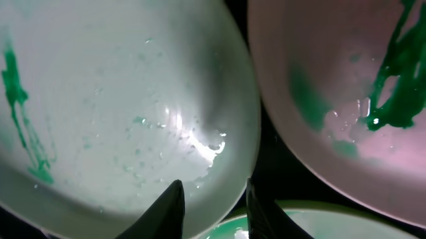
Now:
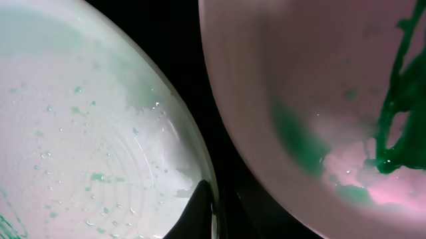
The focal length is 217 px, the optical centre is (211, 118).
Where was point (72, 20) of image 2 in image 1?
out of view
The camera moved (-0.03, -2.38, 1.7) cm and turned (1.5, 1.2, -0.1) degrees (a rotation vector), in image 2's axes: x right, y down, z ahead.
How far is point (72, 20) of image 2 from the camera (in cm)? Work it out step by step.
Match in image 1: out of view, so can't triangulate
Estimated depth ≈ 8.5 cm
